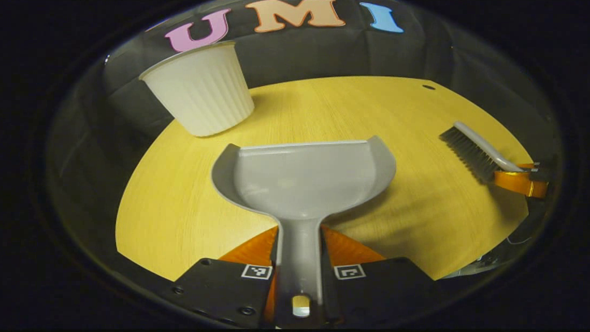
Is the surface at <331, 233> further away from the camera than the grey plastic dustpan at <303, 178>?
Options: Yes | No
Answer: No
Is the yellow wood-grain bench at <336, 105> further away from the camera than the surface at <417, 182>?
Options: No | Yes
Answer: Yes
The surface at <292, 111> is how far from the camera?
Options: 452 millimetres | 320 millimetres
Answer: 320 millimetres
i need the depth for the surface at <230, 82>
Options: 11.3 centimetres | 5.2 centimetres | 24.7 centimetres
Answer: 24.7 centimetres
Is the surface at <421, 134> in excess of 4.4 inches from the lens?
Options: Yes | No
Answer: Yes
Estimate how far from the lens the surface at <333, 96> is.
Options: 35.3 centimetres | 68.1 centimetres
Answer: 35.3 centimetres
